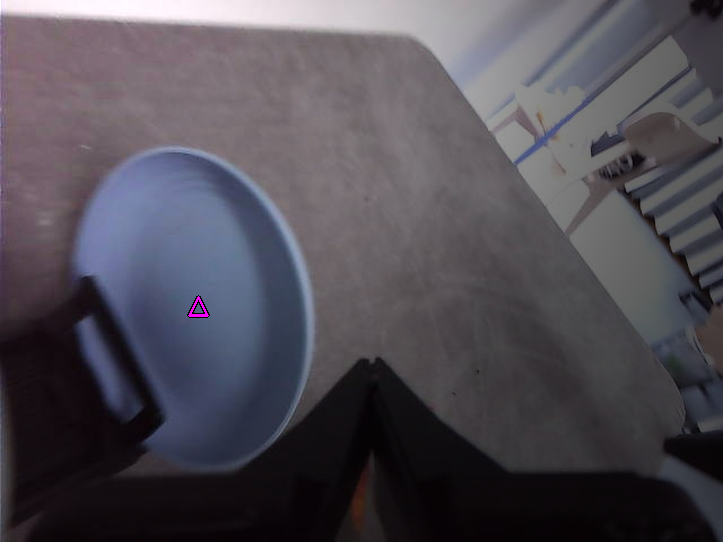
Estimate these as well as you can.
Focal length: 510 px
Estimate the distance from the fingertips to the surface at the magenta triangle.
About 0.255m.
